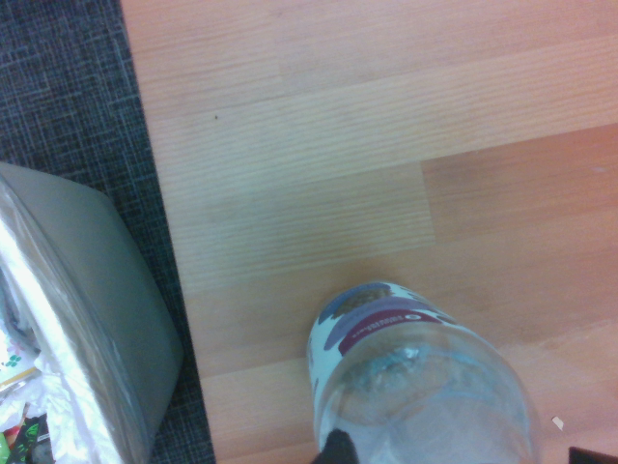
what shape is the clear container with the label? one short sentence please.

it's round, like a cylinder.

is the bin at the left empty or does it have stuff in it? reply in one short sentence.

the bin has some stuff in it.

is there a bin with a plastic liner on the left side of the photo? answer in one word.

yes

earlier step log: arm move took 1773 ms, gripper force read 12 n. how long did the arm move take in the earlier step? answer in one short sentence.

the arm move took 1773 ms.

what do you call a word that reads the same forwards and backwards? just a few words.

a palindrome

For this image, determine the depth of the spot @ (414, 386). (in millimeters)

155 millimetres.

